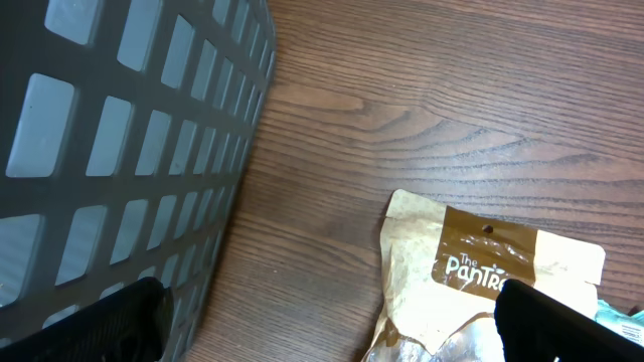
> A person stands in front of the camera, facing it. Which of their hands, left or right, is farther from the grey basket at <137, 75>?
Left
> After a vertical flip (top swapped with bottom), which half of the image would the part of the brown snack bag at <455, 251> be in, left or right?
Right
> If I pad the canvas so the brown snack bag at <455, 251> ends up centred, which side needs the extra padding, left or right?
Right
